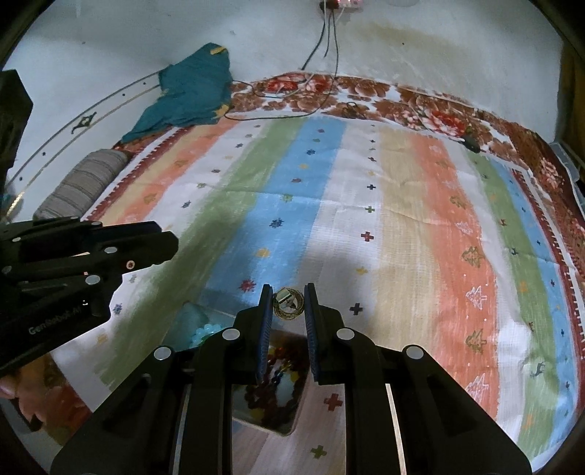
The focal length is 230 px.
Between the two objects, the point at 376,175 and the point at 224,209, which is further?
the point at 376,175

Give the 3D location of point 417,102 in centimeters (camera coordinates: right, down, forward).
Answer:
(47.4, -51.5, 63.7)

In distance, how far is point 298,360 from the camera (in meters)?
0.220

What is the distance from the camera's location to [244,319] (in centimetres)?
8.9

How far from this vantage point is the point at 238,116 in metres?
0.701

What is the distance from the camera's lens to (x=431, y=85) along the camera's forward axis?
2.108 ft

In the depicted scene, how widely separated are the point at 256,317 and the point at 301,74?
1050 millimetres

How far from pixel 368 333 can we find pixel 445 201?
1.014 ft

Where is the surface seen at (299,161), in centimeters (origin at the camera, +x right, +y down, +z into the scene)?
(1.6, -17.1, 47.5)

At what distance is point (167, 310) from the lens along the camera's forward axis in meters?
0.263

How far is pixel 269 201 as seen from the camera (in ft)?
1.295

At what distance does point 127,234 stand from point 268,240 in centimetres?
23.5

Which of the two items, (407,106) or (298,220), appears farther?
(407,106)

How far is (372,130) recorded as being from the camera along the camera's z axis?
56.8 cm

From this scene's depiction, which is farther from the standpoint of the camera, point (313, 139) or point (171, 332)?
point (313, 139)

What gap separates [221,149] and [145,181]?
8.85 inches

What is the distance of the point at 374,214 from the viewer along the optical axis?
35.1cm

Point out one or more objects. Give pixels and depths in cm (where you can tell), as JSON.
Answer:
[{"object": "ornament", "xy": [289, 304], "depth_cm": 11.7}, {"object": "turquoise bracelet", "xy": [203, 333]}]
